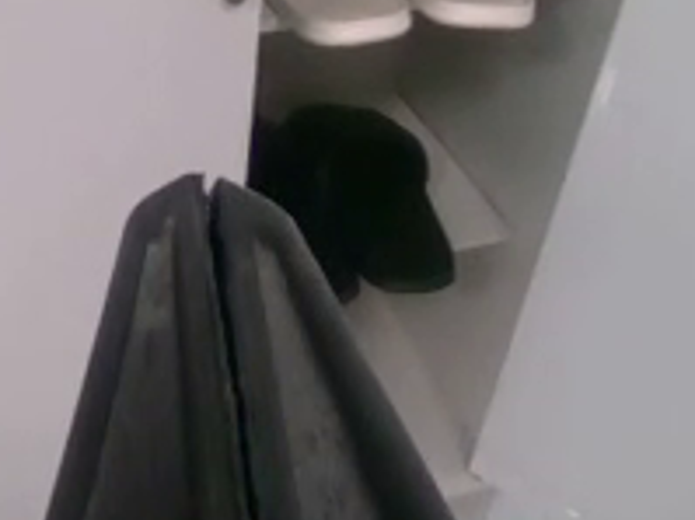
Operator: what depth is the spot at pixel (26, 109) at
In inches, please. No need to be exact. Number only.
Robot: 24
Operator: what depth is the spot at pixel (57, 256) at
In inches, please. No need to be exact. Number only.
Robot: 27
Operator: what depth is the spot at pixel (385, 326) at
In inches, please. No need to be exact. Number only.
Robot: 45
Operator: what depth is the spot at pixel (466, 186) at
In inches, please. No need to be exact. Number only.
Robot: 39
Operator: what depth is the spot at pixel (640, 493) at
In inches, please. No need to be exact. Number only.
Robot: 38
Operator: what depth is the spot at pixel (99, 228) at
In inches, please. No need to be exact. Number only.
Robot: 27
